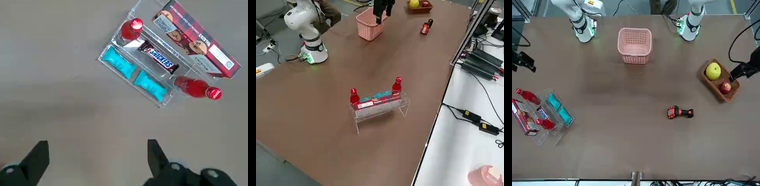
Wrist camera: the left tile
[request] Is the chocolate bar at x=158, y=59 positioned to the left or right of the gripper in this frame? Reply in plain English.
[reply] From the hand's current position, the chocolate bar at x=158, y=59 is to the right.
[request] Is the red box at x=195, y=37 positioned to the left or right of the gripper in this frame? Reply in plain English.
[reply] From the hand's current position, the red box at x=195, y=37 is to the right.
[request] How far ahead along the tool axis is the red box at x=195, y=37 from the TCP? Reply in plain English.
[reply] The fingertips would draw level with the red box at x=195, y=37 after a forward move of 10.0 inches.
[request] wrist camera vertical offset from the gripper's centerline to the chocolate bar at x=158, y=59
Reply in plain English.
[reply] In the gripper frame, the vertical correction needed to align with the chocolate bar at x=158, y=59 is 3.2 inches up.
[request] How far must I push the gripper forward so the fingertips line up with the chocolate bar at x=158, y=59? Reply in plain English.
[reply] The approach-axis offset between the TCP and the chocolate bar at x=158, y=59 is 15.4 inches.
